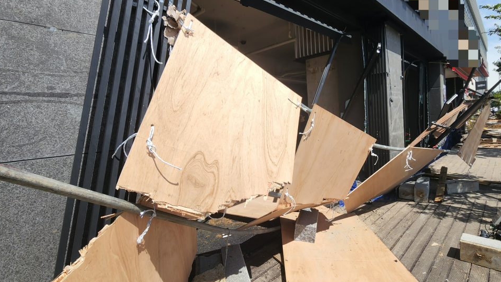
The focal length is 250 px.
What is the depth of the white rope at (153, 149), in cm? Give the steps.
Endpoints: (151, 125), (179, 170)
Actual size ≈ 28.4 cm
Apparent size = √((179 − 151)² + (170 − 125)²) = 53 px
Depth = focal length × actual size / apparent size = 250 × 28.4 / 53 = 134.0 cm
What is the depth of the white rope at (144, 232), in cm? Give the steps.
Endpoints: (155, 209), (136, 242)
Actual size ≈ 22.8 cm
Apparent size = √((155 − 136)² + (242 − 209)²) = 38 px
Depth = focal length × actual size / apparent size = 250 × 22.8 / 38 = 150.0 cm
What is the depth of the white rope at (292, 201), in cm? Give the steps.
Endpoints: (287, 187), (285, 214)
Actual size ≈ 26.8 cm
Apparent size = √((287 − 285)² + (214 − 187)²) = 27 px
Depth = focal length × actual size / apparent size = 250 × 26.8 / 27 = 248.1 cm
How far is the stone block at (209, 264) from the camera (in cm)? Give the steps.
Endpoints: (195, 265), (221, 262)
Actual size ≈ 26.8 cm
Apparent size = √((221 − 195)² + (265 − 262)²) = 26 px
Depth = focal length × actual size / apparent size = 250 × 26.8 / 26 = 257.7 cm
